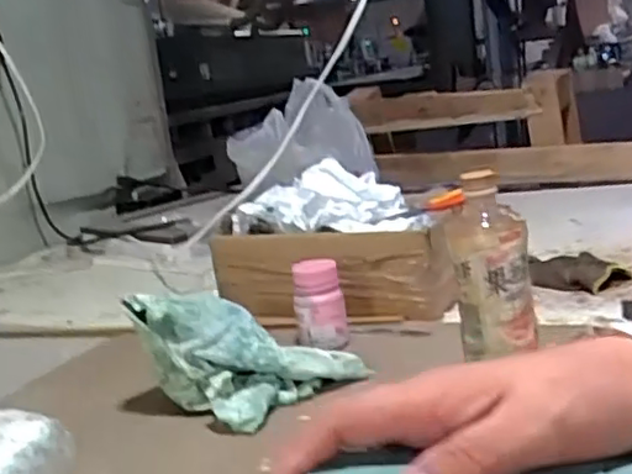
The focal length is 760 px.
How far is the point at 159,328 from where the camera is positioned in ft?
2.524

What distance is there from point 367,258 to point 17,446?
532 mm

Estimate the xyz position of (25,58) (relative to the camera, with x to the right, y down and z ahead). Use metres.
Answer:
(-0.844, -0.518, 2.230)

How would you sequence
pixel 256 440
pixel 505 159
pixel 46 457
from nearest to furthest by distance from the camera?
pixel 46 457 → pixel 256 440 → pixel 505 159

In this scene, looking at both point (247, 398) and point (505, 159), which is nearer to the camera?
point (247, 398)

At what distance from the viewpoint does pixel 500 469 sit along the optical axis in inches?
9.11

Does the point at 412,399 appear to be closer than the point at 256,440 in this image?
Yes

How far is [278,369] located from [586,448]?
530 millimetres

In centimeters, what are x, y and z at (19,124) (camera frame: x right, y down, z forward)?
(-66.3, -25.3, 171.6)

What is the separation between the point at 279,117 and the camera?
1.587m

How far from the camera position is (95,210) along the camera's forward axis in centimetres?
194.6

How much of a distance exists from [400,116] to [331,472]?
1.720m

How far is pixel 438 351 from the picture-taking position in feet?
2.943

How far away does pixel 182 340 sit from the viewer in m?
0.785

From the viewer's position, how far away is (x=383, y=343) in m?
0.897

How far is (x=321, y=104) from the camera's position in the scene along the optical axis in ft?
4.705

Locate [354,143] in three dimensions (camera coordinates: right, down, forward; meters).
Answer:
(0.079, -0.189, 1.535)

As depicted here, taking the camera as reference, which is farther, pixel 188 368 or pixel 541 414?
pixel 188 368

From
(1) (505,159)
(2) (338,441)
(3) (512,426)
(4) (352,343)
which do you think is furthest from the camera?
(1) (505,159)

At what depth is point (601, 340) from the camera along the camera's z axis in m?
0.279

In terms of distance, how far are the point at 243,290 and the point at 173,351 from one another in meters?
0.328

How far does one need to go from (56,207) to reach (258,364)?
1.330m

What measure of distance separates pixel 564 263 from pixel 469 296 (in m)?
0.412
